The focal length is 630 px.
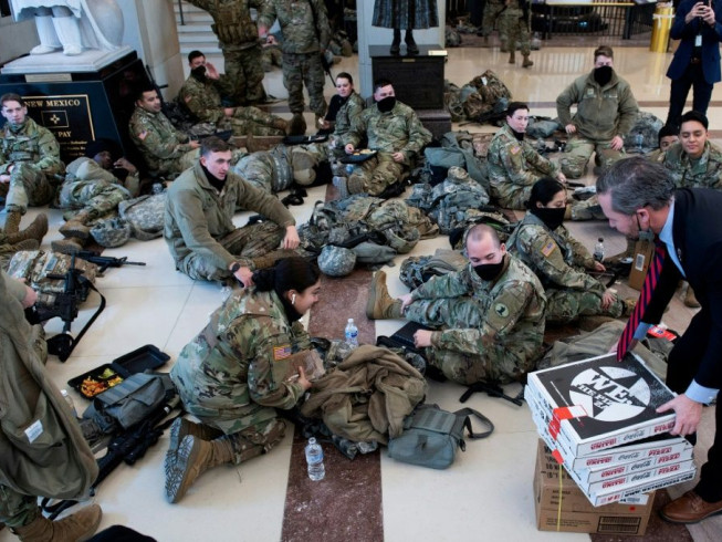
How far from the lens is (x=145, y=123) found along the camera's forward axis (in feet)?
22.0

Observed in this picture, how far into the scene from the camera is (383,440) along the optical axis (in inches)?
125

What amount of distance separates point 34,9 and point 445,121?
4869 mm

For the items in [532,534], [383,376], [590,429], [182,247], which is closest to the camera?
[590,429]

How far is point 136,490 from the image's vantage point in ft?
10.1

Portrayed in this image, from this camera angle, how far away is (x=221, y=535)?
281 cm

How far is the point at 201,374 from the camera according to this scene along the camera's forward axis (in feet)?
9.67

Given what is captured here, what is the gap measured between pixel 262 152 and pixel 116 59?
248 centimetres

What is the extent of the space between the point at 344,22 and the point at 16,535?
14521 millimetres

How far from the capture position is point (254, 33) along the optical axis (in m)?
9.49

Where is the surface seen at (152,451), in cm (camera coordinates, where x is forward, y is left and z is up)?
(331, 110, -95)

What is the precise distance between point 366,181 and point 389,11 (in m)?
2.73

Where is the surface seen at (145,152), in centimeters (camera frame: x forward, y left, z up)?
(697, 238, 131)

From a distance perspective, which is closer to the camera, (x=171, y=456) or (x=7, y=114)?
(x=171, y=456)

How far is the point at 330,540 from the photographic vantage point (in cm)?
275

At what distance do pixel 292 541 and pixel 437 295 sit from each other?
68.6 inches

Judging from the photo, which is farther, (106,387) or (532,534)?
(106,387)

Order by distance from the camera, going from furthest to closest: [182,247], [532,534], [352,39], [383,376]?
[352,39] → [182,247] → [383,376] → [532,534]

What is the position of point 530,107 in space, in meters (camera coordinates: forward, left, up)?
(9.50, -2.57, 2.48)

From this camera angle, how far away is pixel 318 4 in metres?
8.64

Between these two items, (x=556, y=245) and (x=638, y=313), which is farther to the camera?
(x=556, y=245)

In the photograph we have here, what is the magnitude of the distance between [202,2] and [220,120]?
2226 millimetres

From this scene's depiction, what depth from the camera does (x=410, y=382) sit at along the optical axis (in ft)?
10.8
